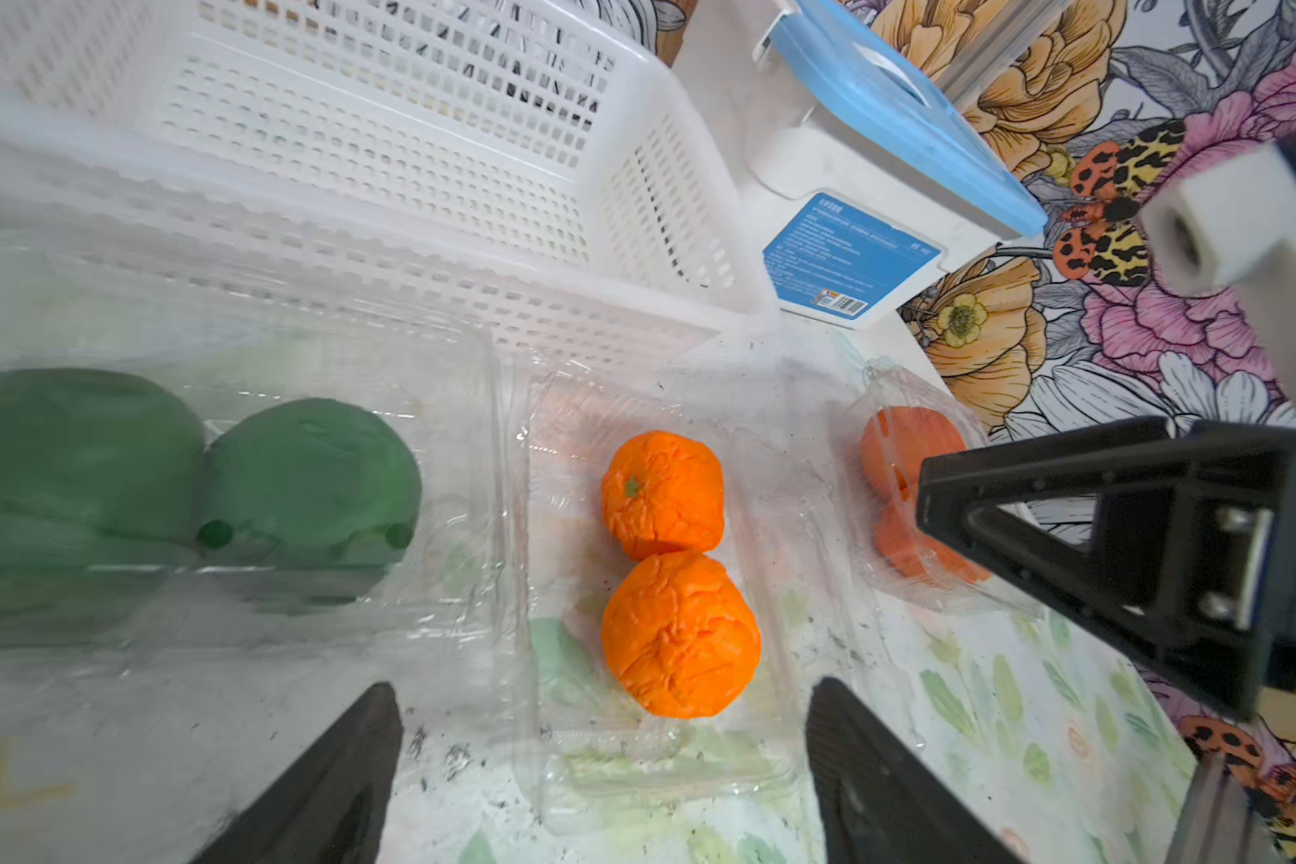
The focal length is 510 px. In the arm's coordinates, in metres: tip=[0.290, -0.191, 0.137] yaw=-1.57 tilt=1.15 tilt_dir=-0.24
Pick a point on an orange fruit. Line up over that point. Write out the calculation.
Orange fruit: at (680, 626)
Going straight down, the gripper lands at: (443, 762)
Error right in the image ≈ 0.076 m
Error up in the image ≈ 0.043 m
Image right, in the arm's axes = (cos(yaw), sin(yaw)) = (cos(-1.57), sin(-1.57)) = (0.001, -1.000)
Image up, in the arm's axes = (-sin(yaw), cos(yaw)) = (1.000, 0.001)
Move = error right × image right + error up × image up = 0.076 × (0.001, -1.000) + 0.043 × (1.000, 0.001) = (0.043, -0.076) m
Goal = tip + move = (0.290, -0.191) + (0.043, -0.076) = (0.333, -0.267) m
Length of the move = √(0.043² + (-0.076)²) = 0.087 m
Lined up before moving (within 0.02 m)? 0.087 ≥ 0.02, so no
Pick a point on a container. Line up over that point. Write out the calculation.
Container: at (877, 193)
Going straight down, the gripper lands at: (443, 762)
Error right in the image ≈ 0.236 m
Error up in the image ≈ 0.349 m
Image right, in the arm's axes = (cos(yaw), sin(yaw)) = (cos(-1.57), sin(-1.57)) = (0.001, -1.000)
Image up, in the arm's axes = (-sin(yaw), cos(yaw)) = (1.000, 0.001)
Move = error right × image right + error up × image up = 0.236 × (0.001, -1.000) + 0.349 × (1.000, 0.001) = (0.349, -0.236) m
Goal = tip + move = (0.290, -0.191) + (0.349, -0.236) = (0.639, -0.427) m
Length of the move = √(0.349² + (-0.236)²) = 0.421 m
Lined up before moving (within 0.02 m)? 0.421 ≥ 0.02, so no
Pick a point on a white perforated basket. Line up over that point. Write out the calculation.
White perforated basket: at (503, 142)
Going straight down, the gripper lands at: (443, 762)
Error right in the image ≈ -0.028 m, ignoring height (the point only appears right of the landing spot because of the viewpoint)
Error up in the image ≈ 0.377 m
Image right, in the arm's axes = (cos(yaw), sin(yaw)) = (cos(-1.57), sin(-1.57)) = (0.001, -1.000)
Image up, in the arm's axes = (-sin(yaw), cos(yaw)) = (1.000, 0.001)
Move = error right × image right + error up × image up = -0.028 × (0.001, -1.000) + 0.377 × (1.000, 0.001) = (0.377, 0.028) m
Goal = tip + move = (0.290, -0.191) + (0.377, 0.028) = (0.667, -0.163) m
Length of the move = √(0.377² + 0.028²) = 0.378 m
Lined up before moving (within 0.02 m)? 0.378 ≥ 0.02, so no
